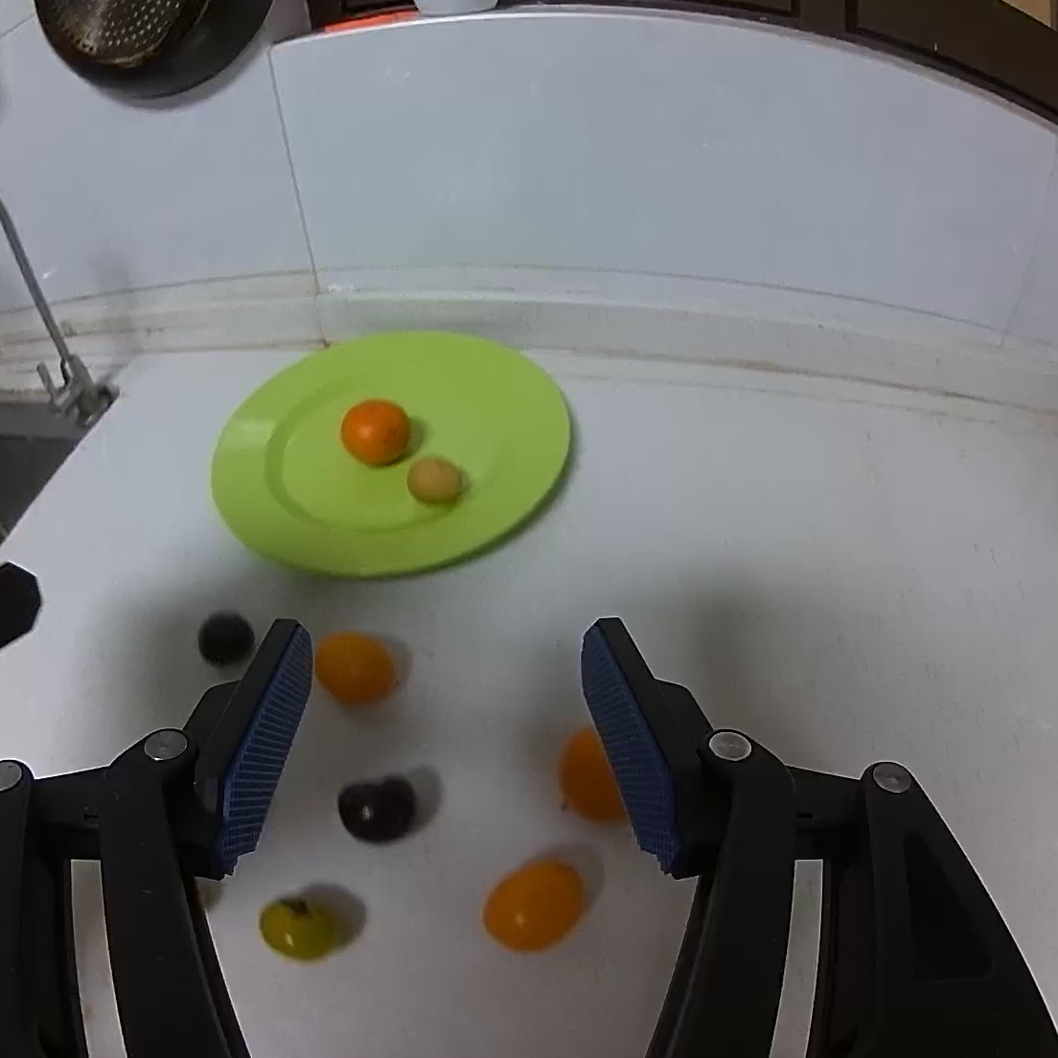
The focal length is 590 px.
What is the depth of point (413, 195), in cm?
38.7
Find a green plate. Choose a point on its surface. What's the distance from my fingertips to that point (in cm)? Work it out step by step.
Where the fingertips would meet: at (451, 635), depth ≈ 12.9 cm
Green plate: at (291, 493), depth ≈ 34.6 cm
Ahead = object depth − fingertip depth = 34.6 − 12.9 = 21.7 cm
Right of the fingertips ≈ -9.4 cm
Down from the fingertips ≈ -2.4 cm
Total distance = √(ahead² + right² + down²) = √(21.7² + (-9.4)² + (-2.4)²) = 23.8 cm
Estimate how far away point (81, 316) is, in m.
0.52
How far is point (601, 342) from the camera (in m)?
0.42
